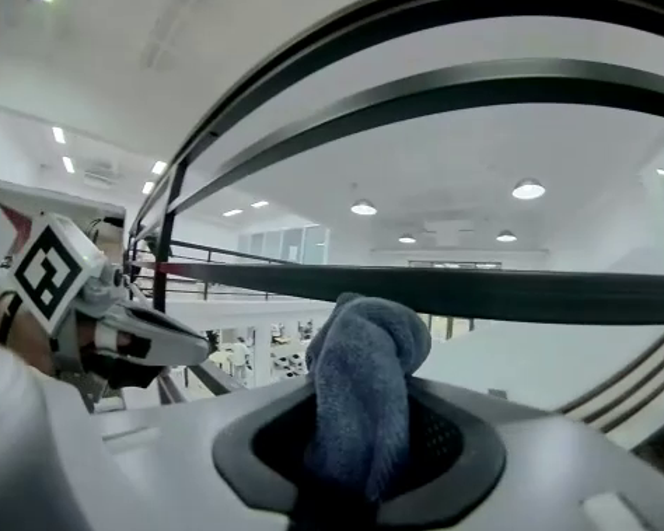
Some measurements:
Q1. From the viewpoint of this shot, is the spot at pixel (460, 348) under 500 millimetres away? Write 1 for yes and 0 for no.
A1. 0

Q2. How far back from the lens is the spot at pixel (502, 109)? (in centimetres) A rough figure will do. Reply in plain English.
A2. The spot at pixel (502, 109) sits 222 centimetres from the camera.

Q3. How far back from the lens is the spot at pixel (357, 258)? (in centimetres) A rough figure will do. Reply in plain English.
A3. The depth of the spot at pixel (357, 258) is 742 centimetres.

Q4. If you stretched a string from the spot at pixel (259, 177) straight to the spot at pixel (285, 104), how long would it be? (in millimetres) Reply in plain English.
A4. The distance separating the spot at pixel (259, 177) and the spot at pixel (285, 104) is roughly 1443 millimetres.

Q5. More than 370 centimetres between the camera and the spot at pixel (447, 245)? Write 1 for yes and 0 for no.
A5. 1

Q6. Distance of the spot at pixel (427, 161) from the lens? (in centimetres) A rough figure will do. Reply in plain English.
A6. The spot at pixel (427, 161) appears at a camera distance of 388 centimetres.

